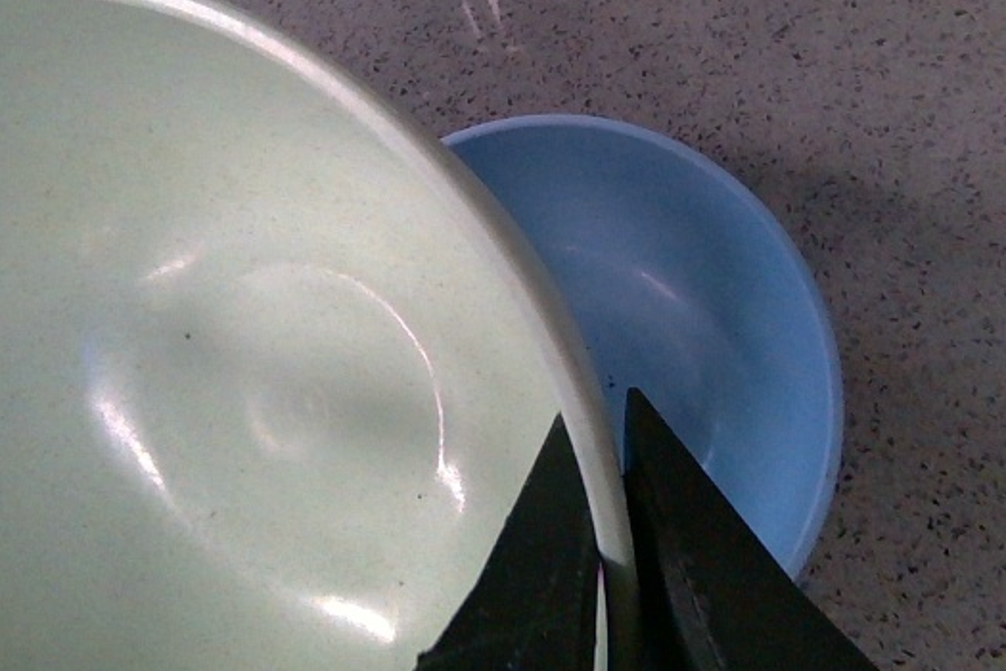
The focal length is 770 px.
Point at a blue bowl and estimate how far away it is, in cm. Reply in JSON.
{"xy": [692, 296], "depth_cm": 20.7}
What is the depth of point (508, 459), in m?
0.12
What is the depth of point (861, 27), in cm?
24.1
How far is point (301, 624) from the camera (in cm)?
13.5
